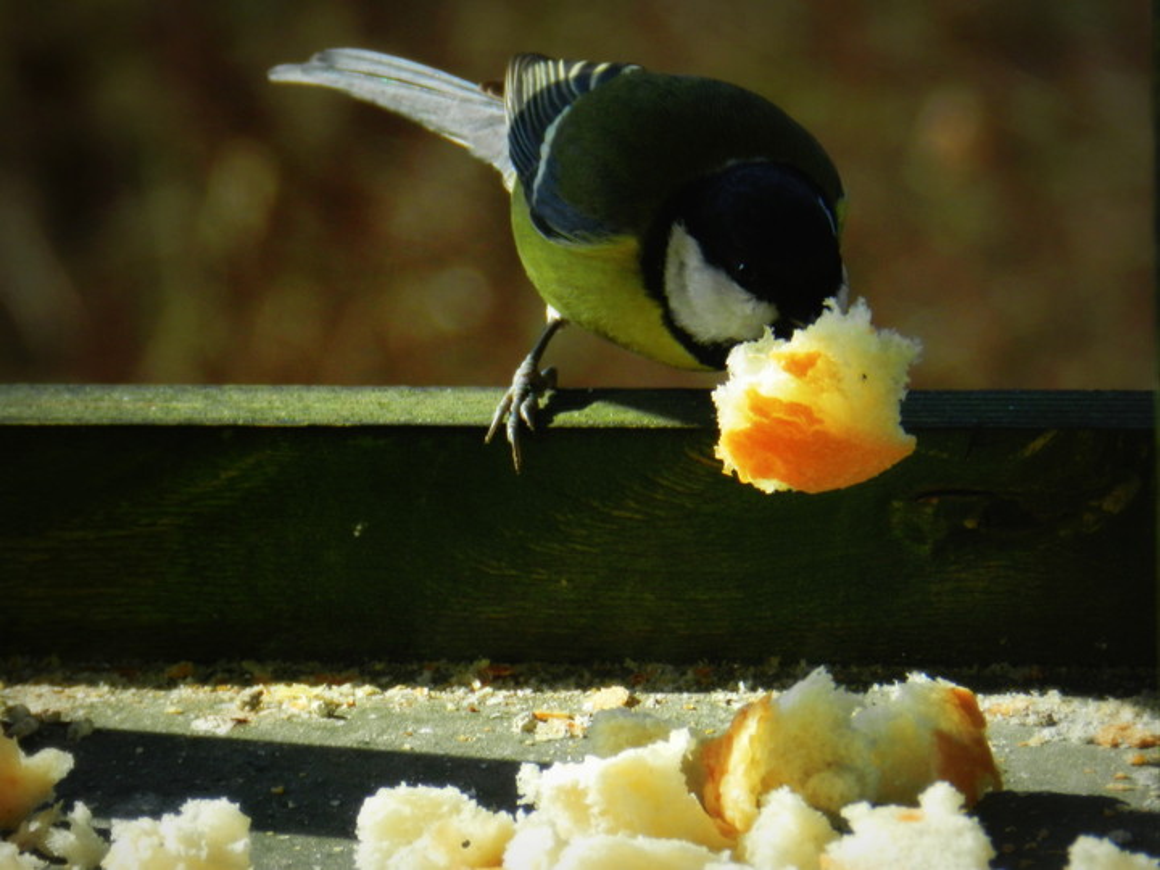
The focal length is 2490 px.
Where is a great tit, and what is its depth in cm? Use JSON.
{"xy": [632, 198], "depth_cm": 46.5}
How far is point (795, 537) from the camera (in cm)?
40.0
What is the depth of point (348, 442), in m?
0.40
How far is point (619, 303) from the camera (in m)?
0.46
